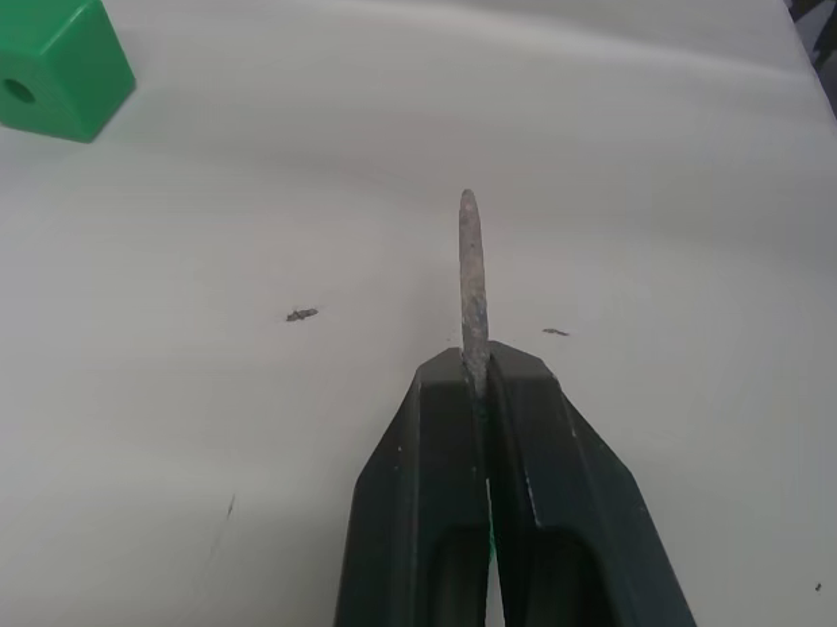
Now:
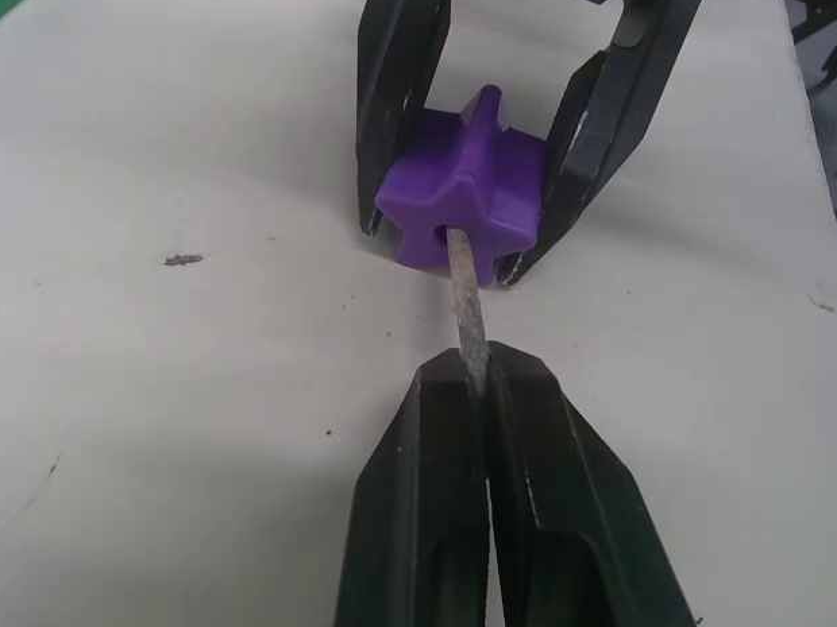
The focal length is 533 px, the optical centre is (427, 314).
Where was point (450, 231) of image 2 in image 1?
moved
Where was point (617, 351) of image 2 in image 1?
[731, 356]
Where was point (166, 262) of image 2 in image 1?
[288, 318]
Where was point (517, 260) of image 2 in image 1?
moved
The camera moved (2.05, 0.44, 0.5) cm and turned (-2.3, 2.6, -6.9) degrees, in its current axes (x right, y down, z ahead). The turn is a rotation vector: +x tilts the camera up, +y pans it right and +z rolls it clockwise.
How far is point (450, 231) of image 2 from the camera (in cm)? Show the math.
Match in image 1: it moved, so can't triangulate
Depth ≈ 11.0 cm
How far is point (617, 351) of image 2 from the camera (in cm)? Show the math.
Match in image 1: (731, 356)
Lens distortion: small
Without the rotation = (731, 356) rotated by (2.3, -2.6, 6.9) degrees = (693, 368)
Shift in x = 693 − 617 = 76 px
Pixels from centre = 693 − 427 = 266 px
Depth = (focal length × move right − pixels from centre × move ahead) ÷ shift = (533 × 2.05 − 266 × 0.5) ÷ 76 = (1092.65 − 133) ÷ 76 = 959.65 ÷ 76 = 12.6 cm
